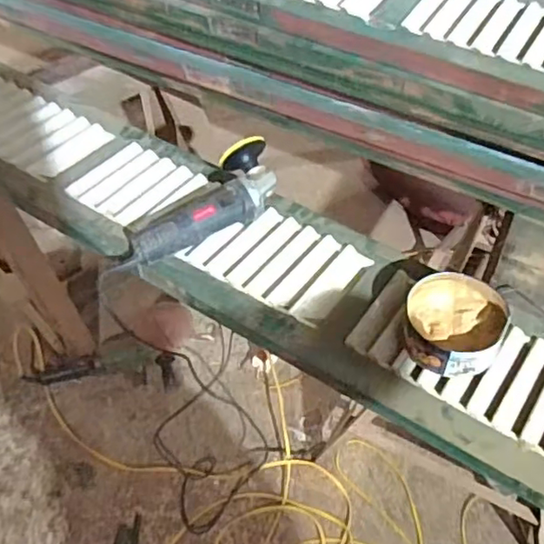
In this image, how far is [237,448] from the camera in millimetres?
1618

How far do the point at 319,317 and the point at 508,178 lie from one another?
43.6cm

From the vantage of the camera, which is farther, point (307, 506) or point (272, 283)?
point (307, 506)

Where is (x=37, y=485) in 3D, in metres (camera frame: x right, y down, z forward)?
(-0.588, 0.552, 1.620)

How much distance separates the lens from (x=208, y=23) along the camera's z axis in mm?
1172

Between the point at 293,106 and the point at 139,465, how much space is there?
993 millimetres

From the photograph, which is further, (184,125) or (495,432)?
(184,125)

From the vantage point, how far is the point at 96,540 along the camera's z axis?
150.0 centimetres

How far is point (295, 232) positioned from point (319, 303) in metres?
0.161

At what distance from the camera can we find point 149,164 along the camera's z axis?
1222mm

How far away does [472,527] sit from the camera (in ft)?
4.659

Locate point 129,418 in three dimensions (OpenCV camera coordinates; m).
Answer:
(-0.381, 0.409, 1.722)

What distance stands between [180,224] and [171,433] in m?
0.838

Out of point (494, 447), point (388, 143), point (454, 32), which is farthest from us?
point (388, 143)

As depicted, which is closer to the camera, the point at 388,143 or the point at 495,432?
the point at 495,432

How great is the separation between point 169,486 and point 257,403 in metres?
0.310

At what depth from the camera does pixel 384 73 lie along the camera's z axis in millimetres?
1012

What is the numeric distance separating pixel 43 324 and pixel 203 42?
39.84 inches

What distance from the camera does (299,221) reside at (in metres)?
1.099

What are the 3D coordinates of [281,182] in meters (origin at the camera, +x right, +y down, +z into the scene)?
(0.047, -0.322, 2.285)

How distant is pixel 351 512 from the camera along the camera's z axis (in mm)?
1472

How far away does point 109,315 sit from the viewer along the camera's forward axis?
6.577ft

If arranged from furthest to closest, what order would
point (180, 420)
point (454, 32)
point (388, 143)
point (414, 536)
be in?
point (180, 420) > point (414, 536) > point (388, 143) > point (454, 32)
